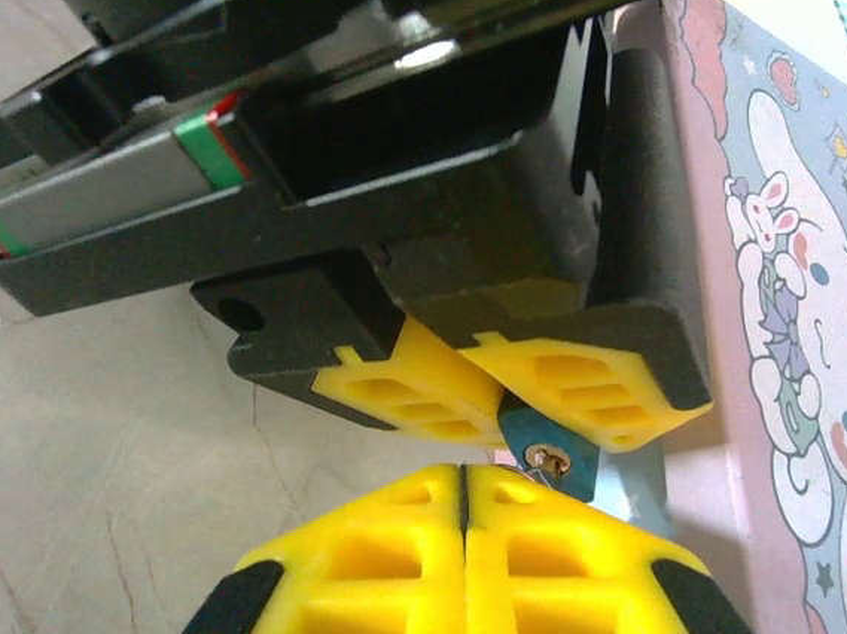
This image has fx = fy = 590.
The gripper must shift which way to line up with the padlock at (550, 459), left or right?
right
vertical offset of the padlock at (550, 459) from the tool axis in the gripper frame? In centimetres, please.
up 0.1 cm
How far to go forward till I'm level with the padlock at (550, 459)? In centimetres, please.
0.8 cm
